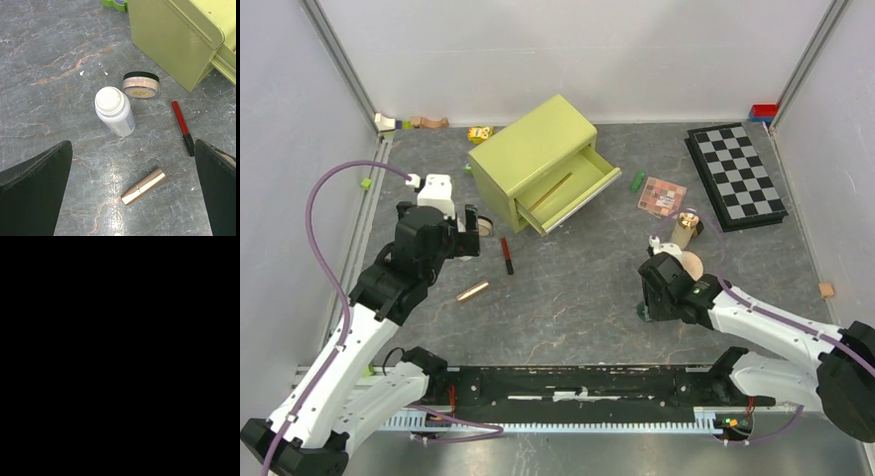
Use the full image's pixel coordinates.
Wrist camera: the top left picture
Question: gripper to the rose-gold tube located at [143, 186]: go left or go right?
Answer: right

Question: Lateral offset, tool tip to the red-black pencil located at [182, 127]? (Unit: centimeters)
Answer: 8.4 centimeters right

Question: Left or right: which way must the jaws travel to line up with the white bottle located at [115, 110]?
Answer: left

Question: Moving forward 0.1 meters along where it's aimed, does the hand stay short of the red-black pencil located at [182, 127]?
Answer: yep

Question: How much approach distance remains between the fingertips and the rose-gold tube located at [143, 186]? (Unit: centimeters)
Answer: ~5.2 centimeters

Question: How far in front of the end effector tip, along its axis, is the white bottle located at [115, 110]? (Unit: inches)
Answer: ~3.1 inches

